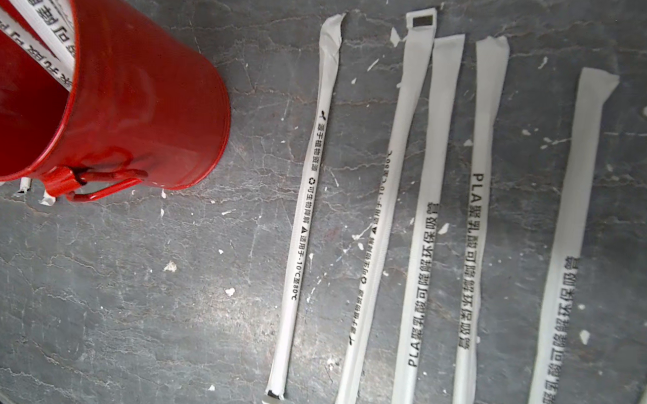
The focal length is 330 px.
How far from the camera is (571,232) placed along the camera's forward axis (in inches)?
7.23

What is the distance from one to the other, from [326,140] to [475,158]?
0.275 feet

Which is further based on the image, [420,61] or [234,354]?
[234,354]

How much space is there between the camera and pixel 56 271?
26.2cm

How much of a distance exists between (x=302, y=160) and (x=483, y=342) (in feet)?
0.476

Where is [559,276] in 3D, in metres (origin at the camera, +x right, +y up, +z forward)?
(0.121, -0.037, 0.184)

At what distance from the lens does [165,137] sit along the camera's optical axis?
0.169 meters

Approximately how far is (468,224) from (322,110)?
104 mm

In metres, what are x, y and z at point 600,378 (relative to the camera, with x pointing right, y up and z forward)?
(0.142, -0.086, 0.181)

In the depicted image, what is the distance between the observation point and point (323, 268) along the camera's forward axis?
212mm

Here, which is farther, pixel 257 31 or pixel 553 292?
pixel 257 31

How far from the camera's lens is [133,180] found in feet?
0.541

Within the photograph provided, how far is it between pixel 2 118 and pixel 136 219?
4.11 inches

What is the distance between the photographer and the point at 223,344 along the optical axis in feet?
0.745

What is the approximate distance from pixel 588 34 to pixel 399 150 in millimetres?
99

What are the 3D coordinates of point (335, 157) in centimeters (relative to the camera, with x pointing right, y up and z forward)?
(0.6, 2.5, 21.0)

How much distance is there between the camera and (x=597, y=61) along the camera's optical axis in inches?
7.21

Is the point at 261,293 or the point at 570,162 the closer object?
the point at 570,162

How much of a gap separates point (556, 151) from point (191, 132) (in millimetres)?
194

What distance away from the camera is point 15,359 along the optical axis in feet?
0.904

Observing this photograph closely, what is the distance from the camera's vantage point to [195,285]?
23.2 cm
